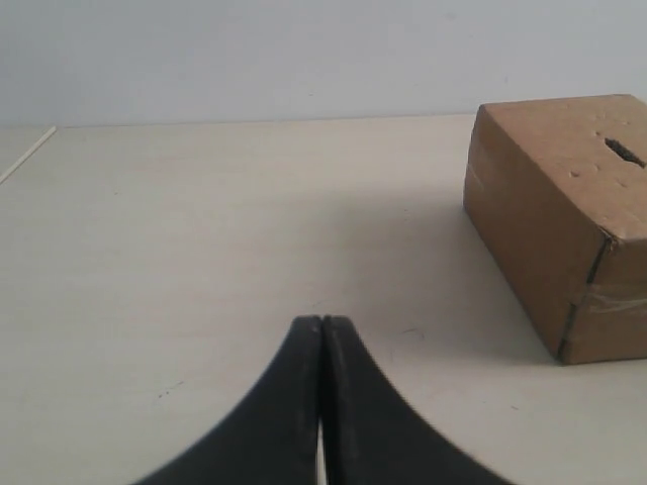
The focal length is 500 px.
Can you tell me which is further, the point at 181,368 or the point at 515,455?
the point at 181,368

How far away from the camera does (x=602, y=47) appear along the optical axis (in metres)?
0.623

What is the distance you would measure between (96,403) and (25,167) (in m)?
0.381

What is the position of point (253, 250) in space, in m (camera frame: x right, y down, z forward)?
(-0.060, 0.027, 0.436)

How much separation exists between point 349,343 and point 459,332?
0.886 ft

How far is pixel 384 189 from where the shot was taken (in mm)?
513

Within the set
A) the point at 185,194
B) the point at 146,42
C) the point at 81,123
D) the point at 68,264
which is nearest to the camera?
the point at 68,264

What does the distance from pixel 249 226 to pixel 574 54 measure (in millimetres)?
468

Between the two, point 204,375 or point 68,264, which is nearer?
point 204,375

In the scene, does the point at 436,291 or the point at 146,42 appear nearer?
the point at 436,291

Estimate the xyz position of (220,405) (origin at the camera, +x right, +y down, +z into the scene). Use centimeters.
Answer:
(-6.2, 11.4, 30.8)

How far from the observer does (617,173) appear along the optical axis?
1.041ft

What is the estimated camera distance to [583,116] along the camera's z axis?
39.1 cm

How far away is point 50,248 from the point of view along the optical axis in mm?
450

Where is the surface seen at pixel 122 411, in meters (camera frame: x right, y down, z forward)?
(-0.122, 0.118, 0.307)

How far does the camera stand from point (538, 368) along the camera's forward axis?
0.323 metres

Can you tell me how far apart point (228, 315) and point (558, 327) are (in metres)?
0.225

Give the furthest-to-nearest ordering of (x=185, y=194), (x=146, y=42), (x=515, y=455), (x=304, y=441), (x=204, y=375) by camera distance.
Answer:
(x=146, y=42) → (x=185, y=194) → (x=204, y=375) → (x=515, y=455) → (x=304, y=441)

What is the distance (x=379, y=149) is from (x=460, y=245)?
197 millimetres

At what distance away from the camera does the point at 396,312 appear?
14.45 inches

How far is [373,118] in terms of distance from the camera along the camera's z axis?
0.666 meters

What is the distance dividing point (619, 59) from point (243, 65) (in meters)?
0.473

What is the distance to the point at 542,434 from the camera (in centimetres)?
28.5
